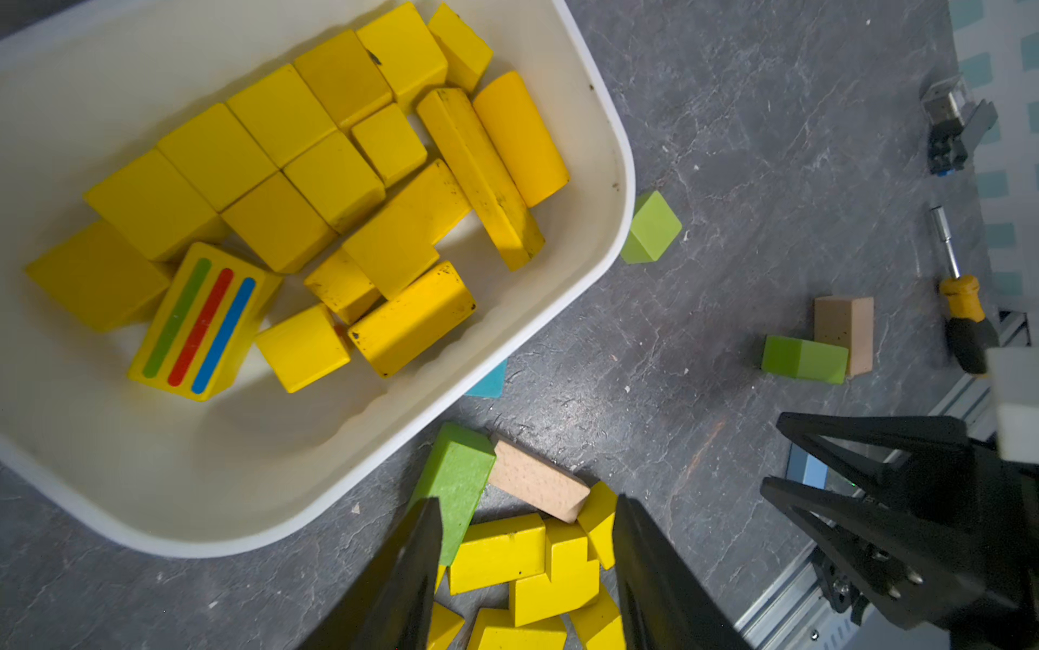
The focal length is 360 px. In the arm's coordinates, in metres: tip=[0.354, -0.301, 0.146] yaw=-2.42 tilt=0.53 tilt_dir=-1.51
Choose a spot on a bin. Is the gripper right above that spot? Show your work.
Bin: pixel (621, 168)
Where the gripper would land: (450, 394)
Gap right in the image: about 0.072 m
Gap up in the image: about 0.111 m
Image right, in the arm's axes = (cos(yaw), sin(yaw)) = (cos(-2.42), sin(-2.42)) = (-0.751, -0.661)
Image up, in the arm's axes = (-sin(yaw), cos(yaw)) = (0.661, -0.751)
Move = gap right * image right + gap up * image up = 0.072 * (-0.751, -0.661) + 0.111 * (0.661, -0.751) = (0.019, -0.131) m
Target = tip + move = (0.354, -0.301) + (0.019, -0.131) = (0.373, -0.432) m
Length of the move = sqrt(0.019^2 + (-0.131)^2) = 0.132 m
Lined up (within 0.02 m)? 0.132 >= 0.02, so no
